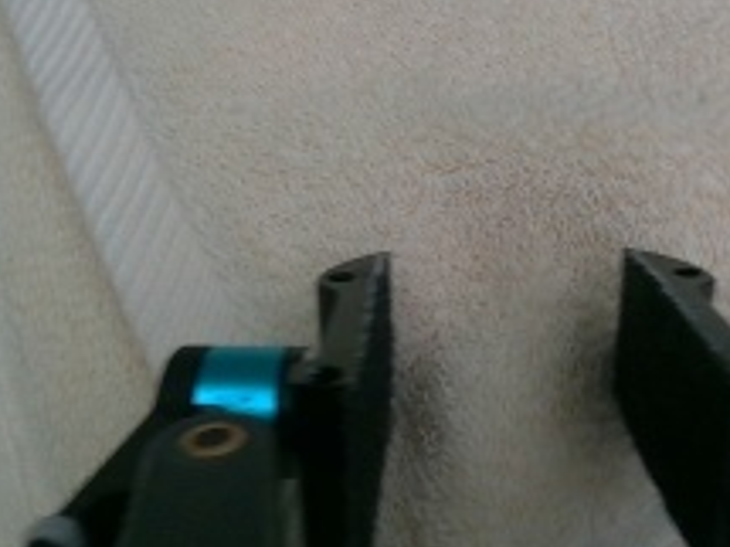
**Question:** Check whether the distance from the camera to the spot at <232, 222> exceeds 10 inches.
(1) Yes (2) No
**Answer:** 2

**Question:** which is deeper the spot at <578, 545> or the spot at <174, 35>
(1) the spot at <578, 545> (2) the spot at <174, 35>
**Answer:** 2

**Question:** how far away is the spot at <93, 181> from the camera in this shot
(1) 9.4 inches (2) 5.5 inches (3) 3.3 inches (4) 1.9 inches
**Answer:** 2

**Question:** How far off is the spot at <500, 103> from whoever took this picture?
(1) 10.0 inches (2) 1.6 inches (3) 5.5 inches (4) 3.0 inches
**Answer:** 3

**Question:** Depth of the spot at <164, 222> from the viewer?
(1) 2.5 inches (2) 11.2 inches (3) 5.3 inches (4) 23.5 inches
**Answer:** 3

